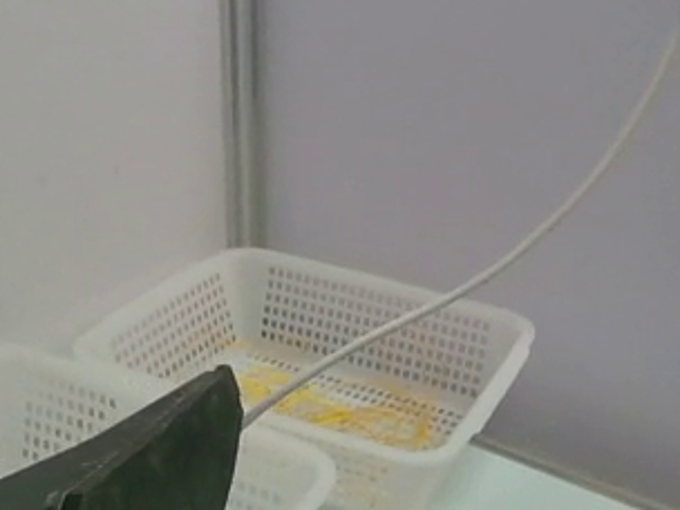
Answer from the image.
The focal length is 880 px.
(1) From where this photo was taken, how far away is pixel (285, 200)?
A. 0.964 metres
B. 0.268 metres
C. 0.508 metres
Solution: A
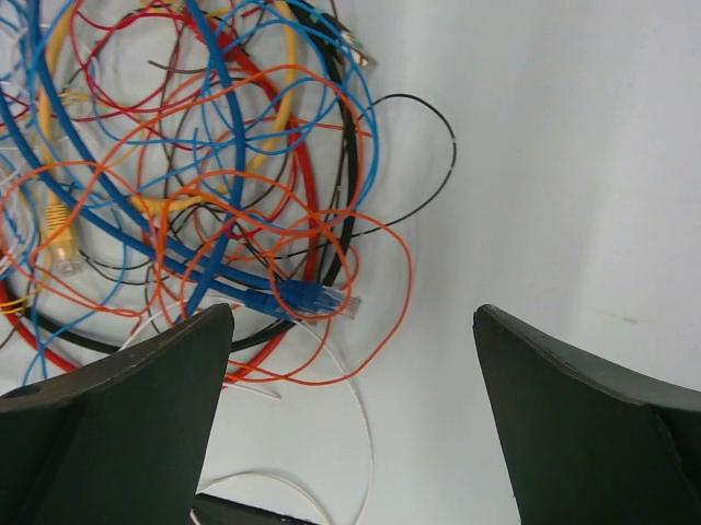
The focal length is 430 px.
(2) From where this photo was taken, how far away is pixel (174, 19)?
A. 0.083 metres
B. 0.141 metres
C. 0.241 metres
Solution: C
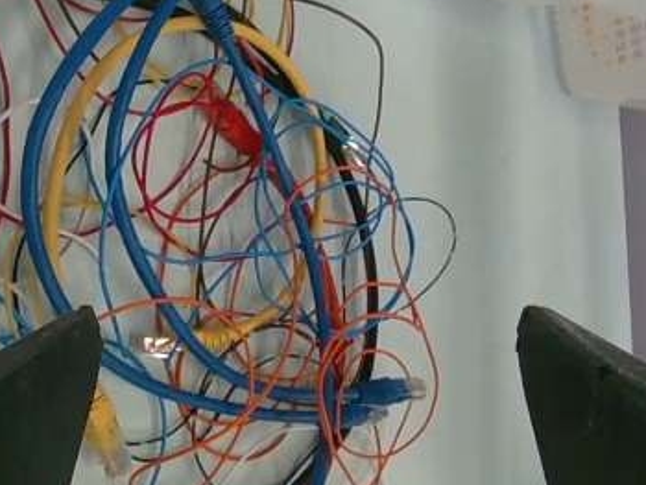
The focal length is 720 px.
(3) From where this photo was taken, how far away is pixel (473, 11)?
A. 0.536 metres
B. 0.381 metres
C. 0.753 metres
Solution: A
